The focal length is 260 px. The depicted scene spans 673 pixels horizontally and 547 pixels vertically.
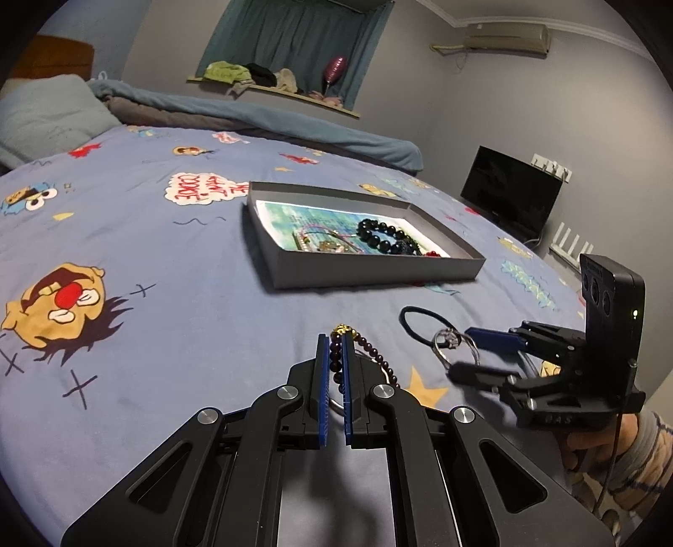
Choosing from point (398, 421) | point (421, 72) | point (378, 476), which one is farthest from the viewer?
point (421, 72)

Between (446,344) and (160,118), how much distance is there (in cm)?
120.5

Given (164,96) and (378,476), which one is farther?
(164,96)

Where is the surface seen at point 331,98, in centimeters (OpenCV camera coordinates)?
(-4.9, -176.6, 210.6)

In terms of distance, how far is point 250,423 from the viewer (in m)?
0.06

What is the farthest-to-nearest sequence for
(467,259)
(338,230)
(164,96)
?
(164,96), (338,230), (467,259)

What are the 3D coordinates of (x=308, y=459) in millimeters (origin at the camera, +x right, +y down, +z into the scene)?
(-13, 84, 99)

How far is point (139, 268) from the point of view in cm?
16.2

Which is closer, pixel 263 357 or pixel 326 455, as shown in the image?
pixel 326 455

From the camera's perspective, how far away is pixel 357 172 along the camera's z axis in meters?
0.81

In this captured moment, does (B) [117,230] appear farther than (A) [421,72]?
No

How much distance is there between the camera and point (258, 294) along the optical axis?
190 mm

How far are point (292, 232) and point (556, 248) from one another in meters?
1.54

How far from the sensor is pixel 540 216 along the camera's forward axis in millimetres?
1172

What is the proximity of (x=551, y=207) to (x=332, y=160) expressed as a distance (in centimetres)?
130.2

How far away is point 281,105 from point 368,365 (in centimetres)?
241.5

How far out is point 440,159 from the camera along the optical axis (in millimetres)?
2097

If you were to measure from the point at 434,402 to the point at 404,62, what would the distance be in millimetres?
2879

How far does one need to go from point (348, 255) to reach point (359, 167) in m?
0.85

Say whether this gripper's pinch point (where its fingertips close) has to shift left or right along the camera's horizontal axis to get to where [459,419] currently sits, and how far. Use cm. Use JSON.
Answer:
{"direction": "right", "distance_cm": 3.6}

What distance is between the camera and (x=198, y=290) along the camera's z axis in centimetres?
17.0

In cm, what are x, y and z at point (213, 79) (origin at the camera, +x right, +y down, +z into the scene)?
(-98.5, -158.9, 143.9)

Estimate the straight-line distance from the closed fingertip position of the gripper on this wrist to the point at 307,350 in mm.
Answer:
35

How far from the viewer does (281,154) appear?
75.0cm

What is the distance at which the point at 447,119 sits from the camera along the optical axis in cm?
197.9

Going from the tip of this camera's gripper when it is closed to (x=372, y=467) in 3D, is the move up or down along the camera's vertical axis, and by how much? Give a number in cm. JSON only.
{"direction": "down", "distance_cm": 5.9}

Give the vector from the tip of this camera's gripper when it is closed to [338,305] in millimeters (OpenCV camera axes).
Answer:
(2, -13, 77)
